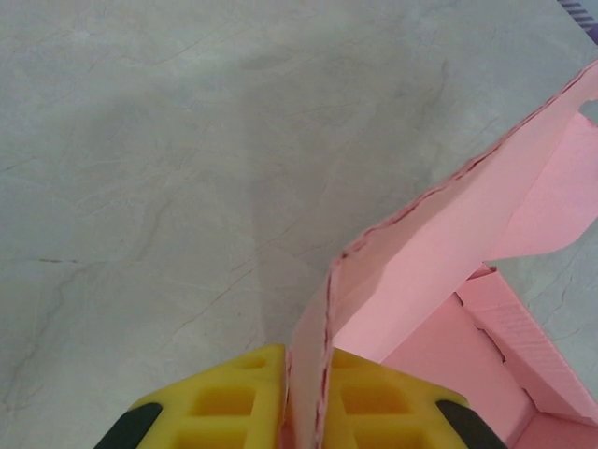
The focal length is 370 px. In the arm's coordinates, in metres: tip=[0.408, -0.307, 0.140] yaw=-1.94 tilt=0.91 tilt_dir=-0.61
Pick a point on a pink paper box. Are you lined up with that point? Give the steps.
Pink paper box: at (533, 175)
Going straight down, the gripper lands at: (231, 378)
Offset right in the image ≈ 0.109 m
Offset up in the image ≈ 0.078 m
Image right, in the arm's axes = (cos(yaw), sin(yaw)) = (cos(-1.94), sin(-1.94)) = (-0.361, -0.933)
Image up, in the arm's axes = (-sin(yaw), cos(yaw)) = (0.933, -0.361)
Move = offset right × image right + offset up × image up = 0.109 × (-0.361, -0.933) + 0.078 × (0.933, -0.361) = (0.033, -0.130) m
New position = tip + move = (0.408, -0.307) + (0.033, -0.130) = (0.441, -0.437) m
Length of the move = √(0.033² + (-0.130)²) = 0.134 m
Lined up (within 0.02 m)? 0.134 ≥ 0.02, so no
